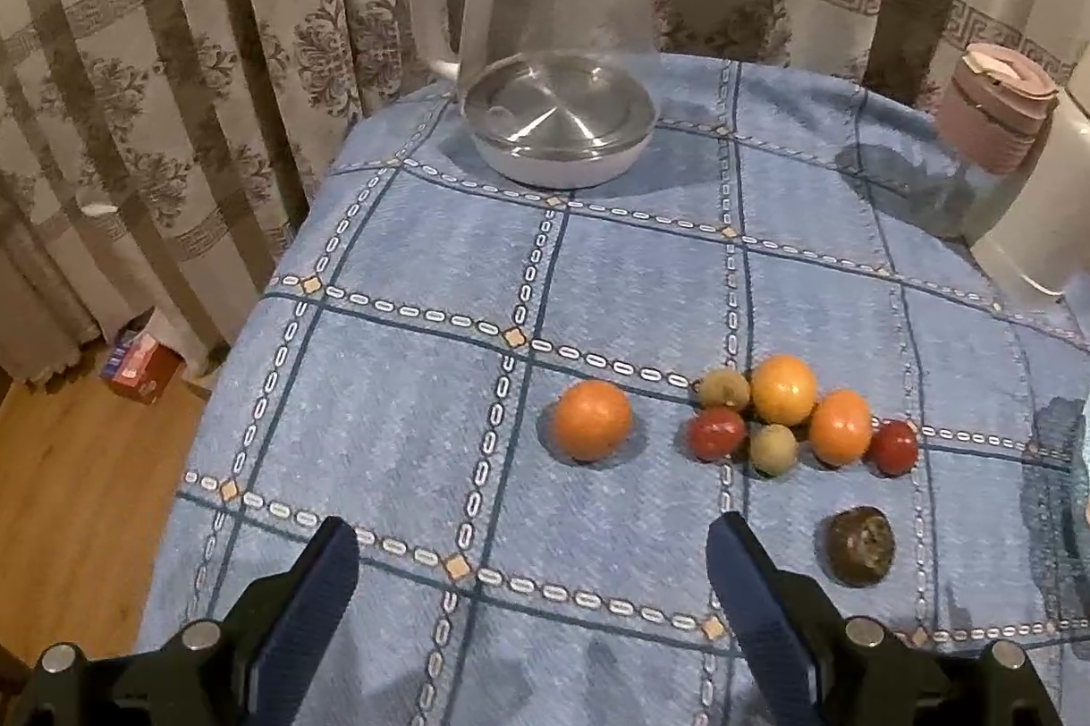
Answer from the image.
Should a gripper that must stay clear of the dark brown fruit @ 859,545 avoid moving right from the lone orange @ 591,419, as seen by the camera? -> Yes.
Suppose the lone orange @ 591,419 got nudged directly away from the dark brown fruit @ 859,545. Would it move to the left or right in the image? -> Left.
